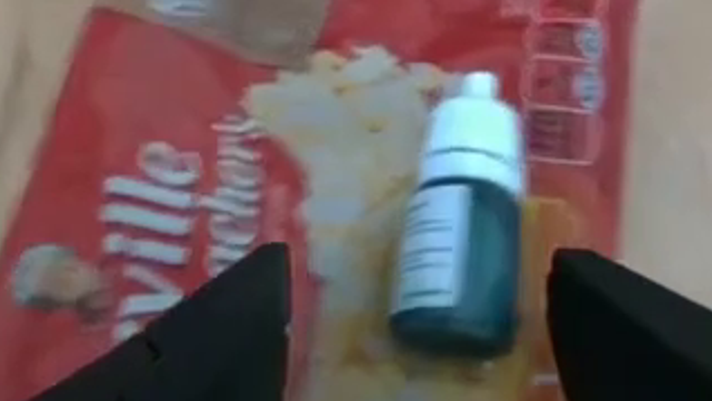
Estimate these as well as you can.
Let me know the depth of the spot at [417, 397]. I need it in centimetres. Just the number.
11
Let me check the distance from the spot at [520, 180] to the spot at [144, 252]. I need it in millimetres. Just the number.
59
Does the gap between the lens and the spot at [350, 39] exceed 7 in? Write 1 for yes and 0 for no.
0
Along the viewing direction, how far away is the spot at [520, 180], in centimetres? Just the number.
11
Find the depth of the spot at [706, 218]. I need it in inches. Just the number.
5
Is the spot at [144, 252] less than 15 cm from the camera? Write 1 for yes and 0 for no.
1
